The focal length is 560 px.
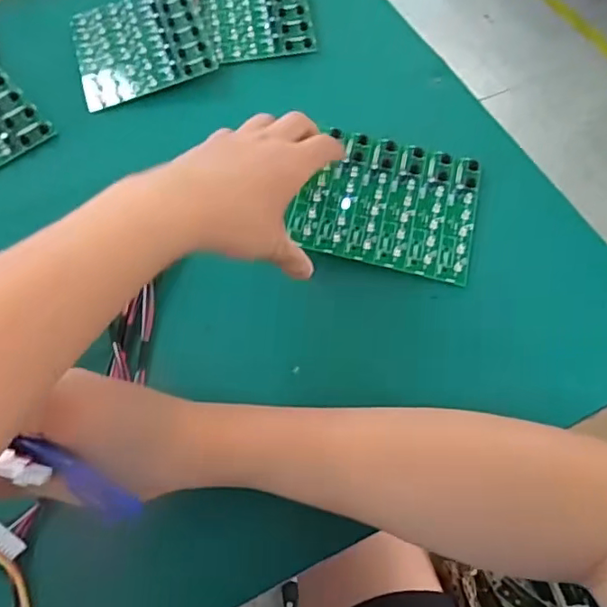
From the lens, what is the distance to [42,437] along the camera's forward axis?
28.3 cm

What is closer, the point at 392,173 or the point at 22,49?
the point at 392,173

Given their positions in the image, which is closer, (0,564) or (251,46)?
(0,564)

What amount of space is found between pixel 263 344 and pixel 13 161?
0.263m

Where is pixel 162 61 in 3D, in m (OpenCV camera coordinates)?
(-0.127, -0.218, 0.501)

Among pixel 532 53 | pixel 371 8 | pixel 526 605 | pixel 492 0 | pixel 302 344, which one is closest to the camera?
pixel 302 344

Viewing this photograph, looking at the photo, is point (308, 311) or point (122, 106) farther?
point (122, 106)

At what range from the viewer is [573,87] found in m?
1.389

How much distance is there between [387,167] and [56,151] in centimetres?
27.8

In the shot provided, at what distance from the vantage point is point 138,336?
15.18 inches

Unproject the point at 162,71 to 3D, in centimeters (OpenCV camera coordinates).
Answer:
(-12.6, -20.7, 49.7)

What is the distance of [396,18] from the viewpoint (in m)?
0.538

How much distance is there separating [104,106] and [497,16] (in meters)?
1.477

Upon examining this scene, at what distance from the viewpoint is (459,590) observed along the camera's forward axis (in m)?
0.519

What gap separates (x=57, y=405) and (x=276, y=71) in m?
0.360

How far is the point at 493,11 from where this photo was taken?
1.610 metres

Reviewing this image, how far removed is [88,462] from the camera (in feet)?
0.954

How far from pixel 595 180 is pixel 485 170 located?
1.024 metres

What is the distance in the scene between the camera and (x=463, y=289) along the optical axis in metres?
0.407

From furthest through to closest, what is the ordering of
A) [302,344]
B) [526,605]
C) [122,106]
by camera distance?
[526,605] > [122,106] > [302,344]

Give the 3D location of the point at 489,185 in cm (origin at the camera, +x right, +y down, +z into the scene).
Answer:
(14.8, -9.4, 44.4)

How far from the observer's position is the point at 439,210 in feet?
1.414

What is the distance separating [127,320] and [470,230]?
26.2cm
